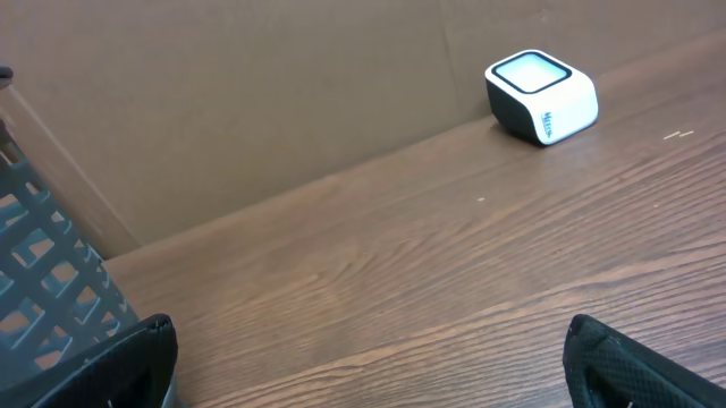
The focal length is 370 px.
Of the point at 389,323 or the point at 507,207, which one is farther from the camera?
the point at 507,207

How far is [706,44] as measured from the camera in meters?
0.537

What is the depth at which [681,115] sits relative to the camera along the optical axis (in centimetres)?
41.5

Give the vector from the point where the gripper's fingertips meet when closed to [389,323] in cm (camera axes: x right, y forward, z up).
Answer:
(2.2, 22.2, -6.8)

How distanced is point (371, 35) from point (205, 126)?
307 mm

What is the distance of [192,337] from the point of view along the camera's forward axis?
0.400m

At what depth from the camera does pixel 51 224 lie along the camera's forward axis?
0.222 m

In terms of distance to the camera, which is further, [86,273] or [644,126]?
[644,126]

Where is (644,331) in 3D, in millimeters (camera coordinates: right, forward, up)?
(181, 235, -82)

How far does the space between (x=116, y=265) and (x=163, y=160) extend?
0.676ft

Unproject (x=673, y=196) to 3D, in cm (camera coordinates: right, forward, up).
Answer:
(27.1, 32.0, 0.7)

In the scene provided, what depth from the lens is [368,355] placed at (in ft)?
0.979

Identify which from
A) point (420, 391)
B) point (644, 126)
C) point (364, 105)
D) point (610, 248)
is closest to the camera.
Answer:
point (420, 391)

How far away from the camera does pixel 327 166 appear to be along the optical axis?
65.3 cm

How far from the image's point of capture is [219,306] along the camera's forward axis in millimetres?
429

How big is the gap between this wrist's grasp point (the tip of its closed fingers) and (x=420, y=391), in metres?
0.193

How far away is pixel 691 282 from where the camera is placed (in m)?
0.251

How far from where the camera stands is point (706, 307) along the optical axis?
0.234m

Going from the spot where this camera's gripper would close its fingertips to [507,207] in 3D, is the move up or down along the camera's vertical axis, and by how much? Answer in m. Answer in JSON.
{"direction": "up", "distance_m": 0.031}

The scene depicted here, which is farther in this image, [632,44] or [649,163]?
[632,44]

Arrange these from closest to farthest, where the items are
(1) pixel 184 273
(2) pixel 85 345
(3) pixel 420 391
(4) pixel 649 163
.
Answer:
(2) pixel 85 345, (3) pixel 420 391, (4) pixel 649 163, (1) pixel 184 273

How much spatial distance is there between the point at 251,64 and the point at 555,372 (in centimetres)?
58.6

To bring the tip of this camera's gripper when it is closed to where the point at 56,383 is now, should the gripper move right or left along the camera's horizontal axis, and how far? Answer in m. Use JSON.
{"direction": "left", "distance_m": 0.050}

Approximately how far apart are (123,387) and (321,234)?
409mm

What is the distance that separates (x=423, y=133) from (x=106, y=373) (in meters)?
0.599

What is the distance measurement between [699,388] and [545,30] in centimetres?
61.8

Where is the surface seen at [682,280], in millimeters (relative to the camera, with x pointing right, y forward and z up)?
(221, 254, -53)
